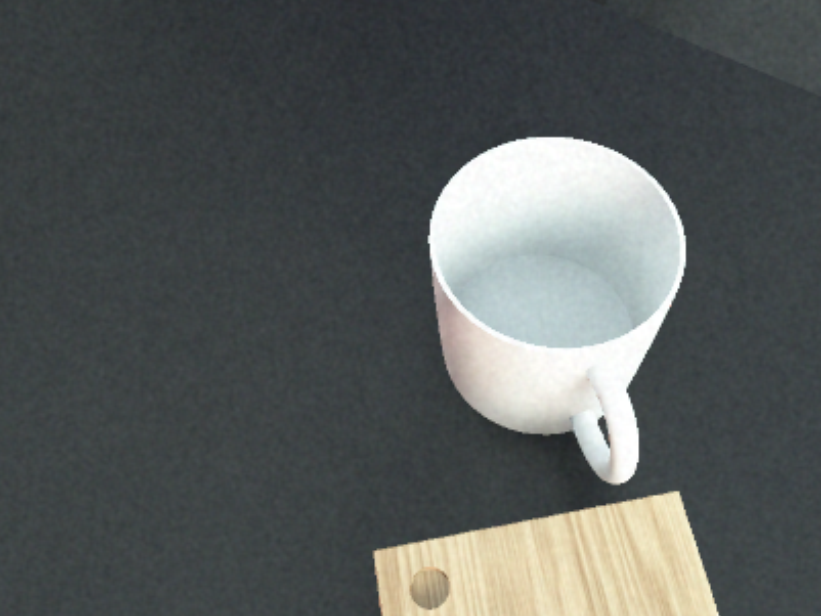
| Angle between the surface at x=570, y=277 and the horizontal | 0 deg |
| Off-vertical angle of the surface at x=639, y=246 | 2 deg |
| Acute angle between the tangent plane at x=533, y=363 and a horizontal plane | 89 deg |
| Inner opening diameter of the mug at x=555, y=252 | 0.09m |
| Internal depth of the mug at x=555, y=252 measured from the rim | 0.08m |
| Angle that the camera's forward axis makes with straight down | 28 deg |
